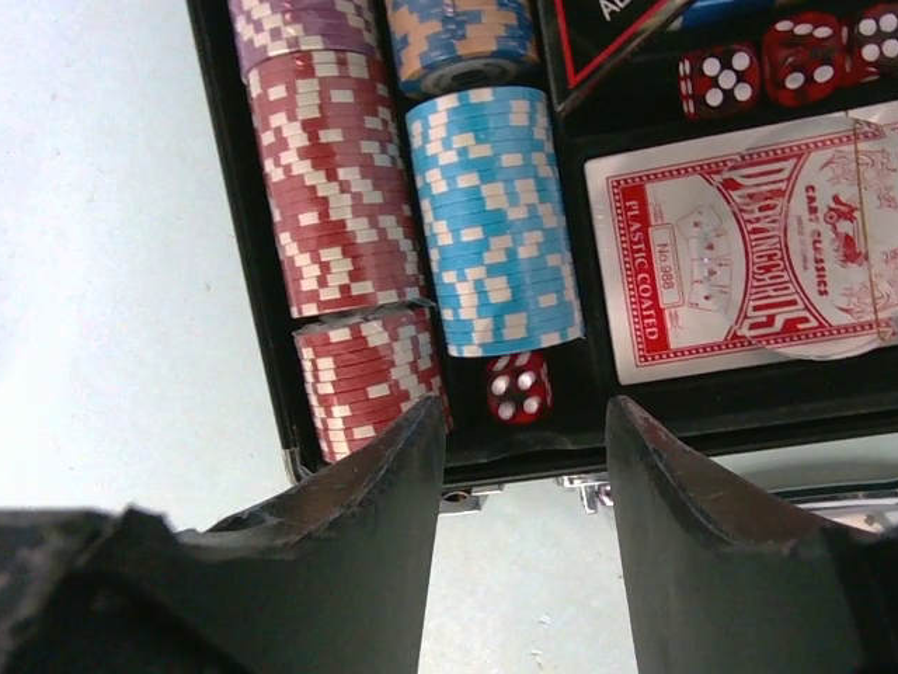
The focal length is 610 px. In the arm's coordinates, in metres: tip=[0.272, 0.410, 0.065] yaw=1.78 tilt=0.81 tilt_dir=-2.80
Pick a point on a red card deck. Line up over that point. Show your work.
Red card deck: pixel (768, 239)
Where the gripper would land: (536, 393)
Error right in the image ≈ 0.063 m
Error up in the image ≈ 0.043 m
Image right, in the arm's axes = (cos(yaw), sin(yaw)) = (cos(1.78), sin(1.78)) = (-0.208, 0.978)
Image up, in the arm's axes = (-sin(yaw), cos(yaw)) = (-0.978, -0.208)
Move = error right × image right + error up × image up = 0.063 × (-0.208, 0.978) + 0.043 × (-0.978, -0.208) = (-0.055, 0.053) m
Goal = tip + move = (0.272, 0.410) + (-0.055, 0.053) = (0.217, 0.463) m
Length of the move = √((-0.055)² + 0.053²) = 0.076 m
Already lined up (within 0.02 m)? 0.076 ≥ 0.02, so no
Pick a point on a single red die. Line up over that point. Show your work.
Single red die: pixel (518, 389)
Where the gripper would land: (536, 393)
Error right in the image ≈ -0.006 m
Error up in the image ≈ 0.001 m
Image right, in the arm's axes = (cos(yaw), sin(yaw)) = (cos(1.78), sin(1.78)) = (-0.208, 0.978)
Image up, in the arm's axes = (-sin(yaw), cos(yaw)) = (-0.978, -0.208)
Move = error right × image right + error up × image up = -0.006 × (-0.208, 0.978) + 0.001 × (-0.978, -0.208) = (0.000, -0.006) m
Goal = tip + move = (0.272, 0.410) + (0.000, -0.006) = (0.272, 0.404) m
Length of the move = √(0.000² + (-0.006)²) = 0.006 m
Already lined up (within 0.02 m)? 0.006 < 0.02, so yes
